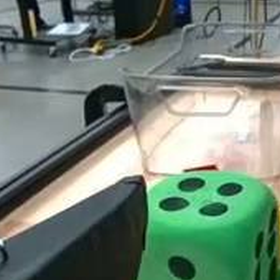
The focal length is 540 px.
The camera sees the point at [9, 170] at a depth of 2.62m.
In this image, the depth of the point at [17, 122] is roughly 3.17m.
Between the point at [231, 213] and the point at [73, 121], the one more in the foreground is the point at [231, 213].
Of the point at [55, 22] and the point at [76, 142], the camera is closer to the point at [76, 142].
